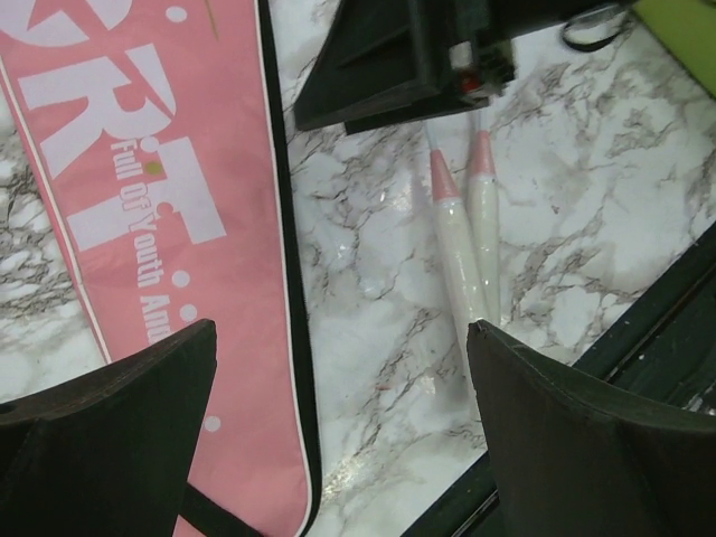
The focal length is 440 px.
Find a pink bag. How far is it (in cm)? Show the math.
Location: (145, 103)
Edge pixels: (73, 276), (297, 250)
Span in pixels = √((297 - 73)² + (276 - 250)²) = 226 px
Actual span ≈ 16.3 cm
Depth = focal length × actual span / span in pixels = 440 × 16.3 / 226 = 31.7 cm
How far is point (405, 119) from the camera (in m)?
0.253
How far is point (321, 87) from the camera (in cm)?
21.0
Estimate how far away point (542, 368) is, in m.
0.100
